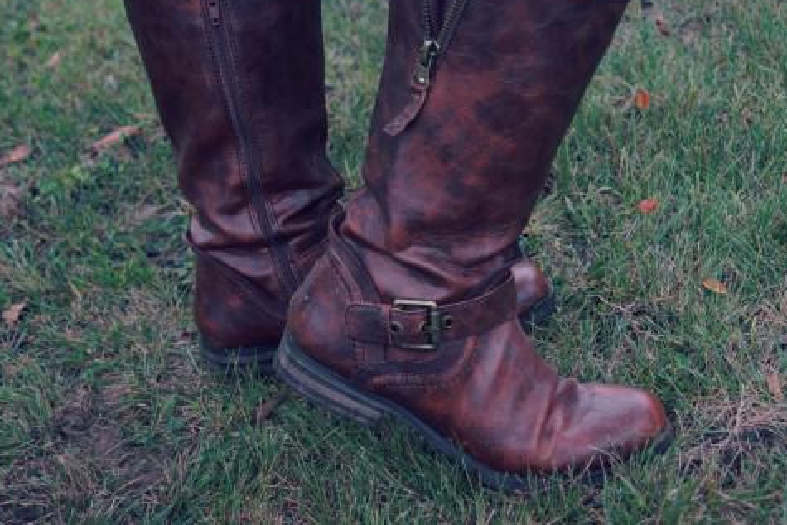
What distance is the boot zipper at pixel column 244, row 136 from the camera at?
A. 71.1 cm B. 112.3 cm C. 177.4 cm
B
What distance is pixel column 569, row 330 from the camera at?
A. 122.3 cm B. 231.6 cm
A
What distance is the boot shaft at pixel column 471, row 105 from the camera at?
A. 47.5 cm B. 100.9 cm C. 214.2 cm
B
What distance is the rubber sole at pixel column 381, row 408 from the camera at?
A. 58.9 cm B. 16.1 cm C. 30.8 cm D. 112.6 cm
D
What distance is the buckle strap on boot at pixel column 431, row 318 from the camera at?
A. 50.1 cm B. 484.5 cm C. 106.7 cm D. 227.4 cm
C
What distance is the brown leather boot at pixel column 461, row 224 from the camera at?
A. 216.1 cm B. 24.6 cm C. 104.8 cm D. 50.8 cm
C
